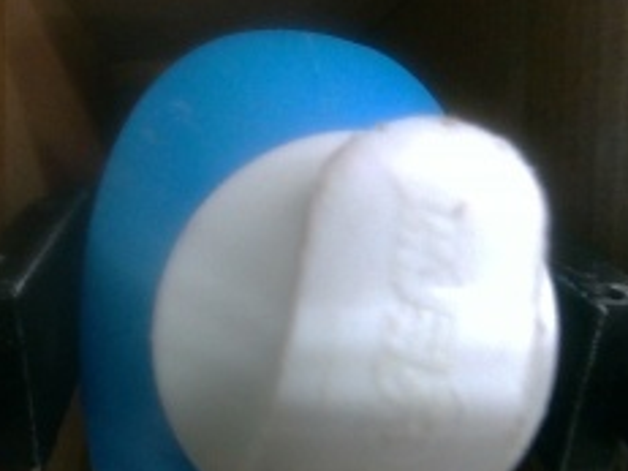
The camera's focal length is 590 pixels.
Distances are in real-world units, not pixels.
From the spot at pixel x=613, y=300 to the spot at pixel x=392, y=368 it is 2.8 cm.
When the spot at pixel x=602, y=74 and the spot at pixel x=613, y=300 are compared by distance to the camera, the closer is the spot at pixel x=613, y=300.
The spot at pixel x=477, y=371 and the spot at pixel x=596, y=85 differ in depth, and the closer of them is the spot at pixel x=477, y=371.
Of the spot at pixel x=392, y=368 and the spot at pixel x=4, y=88, the one in front from the camera's view is the spot at pixel x=392, y=368.
